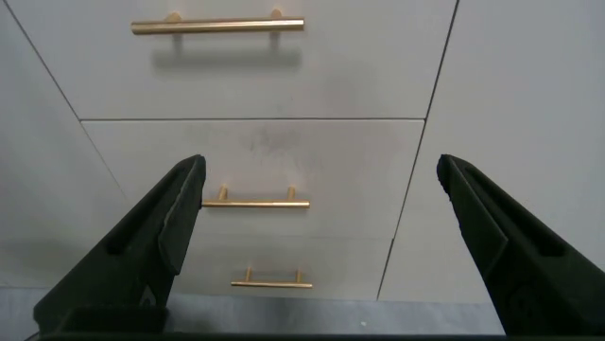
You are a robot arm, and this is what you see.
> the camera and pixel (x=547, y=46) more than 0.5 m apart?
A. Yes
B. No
B
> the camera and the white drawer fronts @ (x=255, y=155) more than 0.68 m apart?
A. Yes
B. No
B
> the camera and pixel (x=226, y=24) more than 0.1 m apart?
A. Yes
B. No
A
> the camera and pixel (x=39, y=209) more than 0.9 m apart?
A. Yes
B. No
B
